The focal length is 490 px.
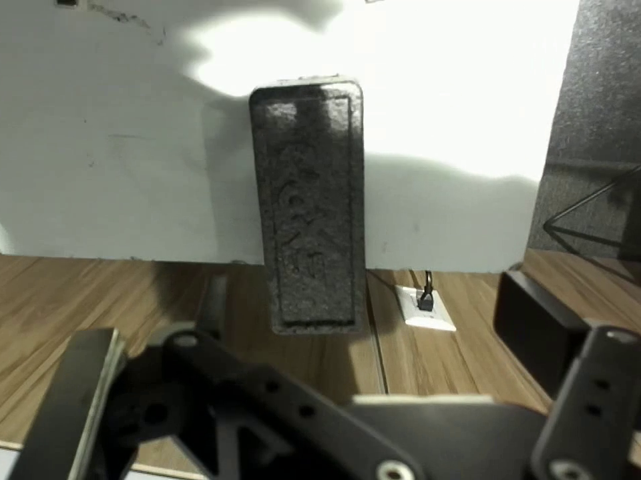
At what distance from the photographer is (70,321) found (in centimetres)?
67.8

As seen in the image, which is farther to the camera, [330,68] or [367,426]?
[330,68]

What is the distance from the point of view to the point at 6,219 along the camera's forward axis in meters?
0.262

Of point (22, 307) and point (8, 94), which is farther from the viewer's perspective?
point (22, 307)

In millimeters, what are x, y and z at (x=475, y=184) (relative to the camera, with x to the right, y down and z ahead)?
(74, -27, 243)

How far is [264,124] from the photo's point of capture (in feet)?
0.658

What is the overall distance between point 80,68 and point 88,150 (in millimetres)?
41

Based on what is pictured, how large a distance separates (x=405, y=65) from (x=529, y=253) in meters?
1.136

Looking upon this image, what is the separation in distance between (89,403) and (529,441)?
7.9 centimetres

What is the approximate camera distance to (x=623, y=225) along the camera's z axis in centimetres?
127.8

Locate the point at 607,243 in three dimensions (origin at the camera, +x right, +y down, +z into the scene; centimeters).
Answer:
(71.3, 0.8, 129.0)

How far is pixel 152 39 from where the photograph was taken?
0.227 m

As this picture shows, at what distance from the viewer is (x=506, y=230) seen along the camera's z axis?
0.821 feet

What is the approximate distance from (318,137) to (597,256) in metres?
1.302

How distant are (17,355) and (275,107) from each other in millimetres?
569

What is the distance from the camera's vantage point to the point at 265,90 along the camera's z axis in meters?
0.200

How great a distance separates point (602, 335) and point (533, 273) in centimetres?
107.6

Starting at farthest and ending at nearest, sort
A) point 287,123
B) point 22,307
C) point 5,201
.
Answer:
point 22,307 > point 5,201 > point 287,123

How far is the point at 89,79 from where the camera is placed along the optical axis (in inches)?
9.24

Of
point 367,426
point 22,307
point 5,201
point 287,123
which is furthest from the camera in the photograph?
point 22,307

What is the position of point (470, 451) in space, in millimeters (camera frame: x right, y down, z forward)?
(25, 36, 86)

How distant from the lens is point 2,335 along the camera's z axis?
62.4 cm

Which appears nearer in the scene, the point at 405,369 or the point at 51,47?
the point at 51,47
